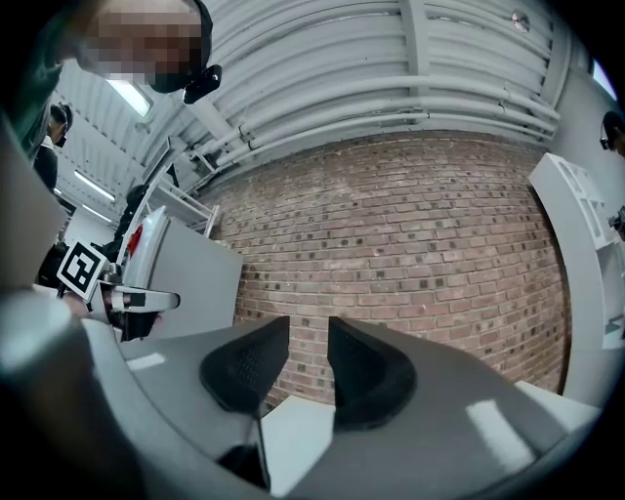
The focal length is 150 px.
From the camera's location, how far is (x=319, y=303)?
0.692 metres

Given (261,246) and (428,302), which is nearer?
(428,302)

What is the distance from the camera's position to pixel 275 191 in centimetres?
111.5

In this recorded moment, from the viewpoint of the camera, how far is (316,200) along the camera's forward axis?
932mm

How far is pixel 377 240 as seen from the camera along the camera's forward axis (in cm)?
70.3

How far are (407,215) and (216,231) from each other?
58.24 inches

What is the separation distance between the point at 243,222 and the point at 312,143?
0.921 meters

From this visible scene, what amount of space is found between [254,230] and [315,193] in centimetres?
51.1

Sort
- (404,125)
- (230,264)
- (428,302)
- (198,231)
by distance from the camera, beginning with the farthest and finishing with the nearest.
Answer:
(198,231) → (404,125) → (230,264) → (428,302)

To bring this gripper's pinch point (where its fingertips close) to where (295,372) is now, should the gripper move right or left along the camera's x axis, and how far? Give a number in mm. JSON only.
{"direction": "left", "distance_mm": 64}

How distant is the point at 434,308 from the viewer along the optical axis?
499mm

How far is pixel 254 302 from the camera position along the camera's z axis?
82.2cm

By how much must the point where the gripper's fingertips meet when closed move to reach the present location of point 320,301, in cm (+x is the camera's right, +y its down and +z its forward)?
(6.0, 22.1, 58.8)

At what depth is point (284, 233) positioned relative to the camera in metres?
0.924

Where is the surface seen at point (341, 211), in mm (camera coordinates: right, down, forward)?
(182, -195, 836)

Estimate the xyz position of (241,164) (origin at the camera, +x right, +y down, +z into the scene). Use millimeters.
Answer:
(-800, -946, 1526)

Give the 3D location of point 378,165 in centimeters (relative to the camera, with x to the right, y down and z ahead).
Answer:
(45.5, -52.9, 86.6)

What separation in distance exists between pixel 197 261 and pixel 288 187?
79.1 cm

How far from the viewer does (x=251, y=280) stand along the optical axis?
34.90 inches

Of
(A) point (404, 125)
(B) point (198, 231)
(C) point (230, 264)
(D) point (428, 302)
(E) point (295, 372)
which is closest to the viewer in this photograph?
(D) point (428, 302)

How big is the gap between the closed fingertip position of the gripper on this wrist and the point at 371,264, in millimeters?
643

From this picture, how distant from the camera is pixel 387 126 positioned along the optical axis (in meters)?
0.981

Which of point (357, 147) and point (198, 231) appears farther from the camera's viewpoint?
point (198, 231)

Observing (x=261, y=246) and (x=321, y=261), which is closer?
(x=321, y=261)

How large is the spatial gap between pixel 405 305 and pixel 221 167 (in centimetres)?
190.7

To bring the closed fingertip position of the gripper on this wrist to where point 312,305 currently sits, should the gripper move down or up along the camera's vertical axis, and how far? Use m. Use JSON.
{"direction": "down", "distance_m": 0.244}

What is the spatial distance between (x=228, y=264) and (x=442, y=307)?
1082 mm
